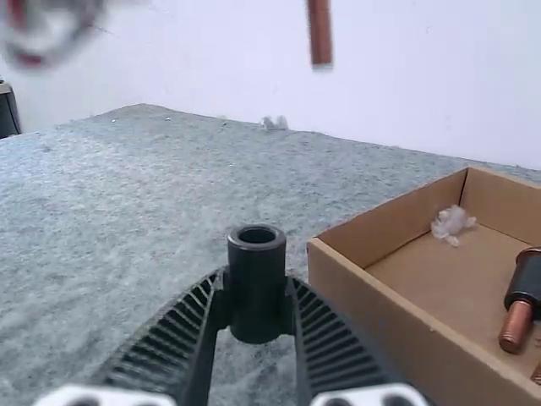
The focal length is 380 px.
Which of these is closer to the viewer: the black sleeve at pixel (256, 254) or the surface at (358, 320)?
the black sleeve at pixel (256, 254)

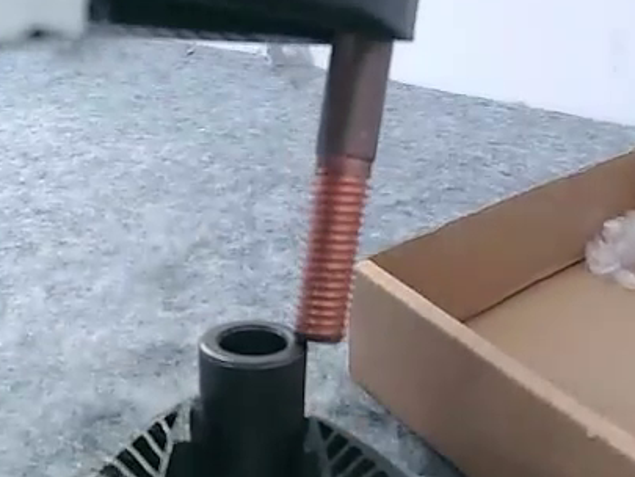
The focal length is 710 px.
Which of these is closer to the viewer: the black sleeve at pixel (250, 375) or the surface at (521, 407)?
the black sleeve at pixel (250, 375)

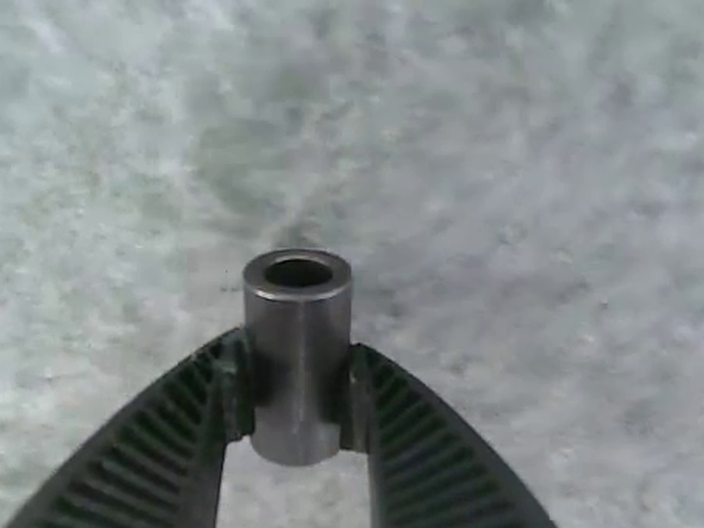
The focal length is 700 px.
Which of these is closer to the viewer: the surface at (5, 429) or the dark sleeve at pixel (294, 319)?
the dark sleeve at pixel (294, 319)

